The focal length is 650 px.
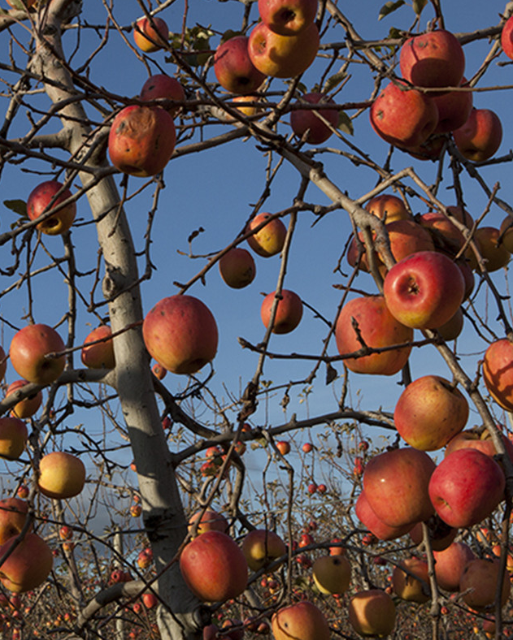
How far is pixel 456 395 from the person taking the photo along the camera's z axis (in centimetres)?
138

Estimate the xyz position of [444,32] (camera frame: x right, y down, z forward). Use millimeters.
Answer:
(482, -738, 1691)

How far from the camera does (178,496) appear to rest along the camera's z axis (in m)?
2.35

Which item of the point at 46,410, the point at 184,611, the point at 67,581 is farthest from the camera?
the point at 67,581

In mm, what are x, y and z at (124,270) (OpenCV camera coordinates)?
(-506, -192, 2492)

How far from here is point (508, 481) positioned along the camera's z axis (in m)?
1.19

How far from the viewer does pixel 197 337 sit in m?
1.66

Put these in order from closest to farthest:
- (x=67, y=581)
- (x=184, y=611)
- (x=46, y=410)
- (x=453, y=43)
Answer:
(x=453, y=43), (x=184, y=611), (x=46, y=410), (x=67, y=581)

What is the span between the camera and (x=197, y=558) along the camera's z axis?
1.88 metres

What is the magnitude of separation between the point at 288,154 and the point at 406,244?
40cm

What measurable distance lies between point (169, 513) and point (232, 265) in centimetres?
93

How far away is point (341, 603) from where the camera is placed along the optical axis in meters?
8.06

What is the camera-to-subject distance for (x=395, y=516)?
4.89 ft

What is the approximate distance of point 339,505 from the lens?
705 cm

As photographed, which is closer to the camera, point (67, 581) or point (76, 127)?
point (76, 127)

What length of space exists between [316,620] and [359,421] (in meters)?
0.71

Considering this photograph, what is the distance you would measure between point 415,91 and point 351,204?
42 cm

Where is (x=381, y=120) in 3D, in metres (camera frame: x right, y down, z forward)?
(0.31, -0.49, 1.61)

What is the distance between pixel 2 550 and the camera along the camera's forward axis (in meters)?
2.23

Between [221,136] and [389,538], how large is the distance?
1218mm

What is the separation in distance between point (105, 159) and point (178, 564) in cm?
157

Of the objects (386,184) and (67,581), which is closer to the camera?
(386,184)

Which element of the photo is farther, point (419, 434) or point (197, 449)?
point (197, 449)
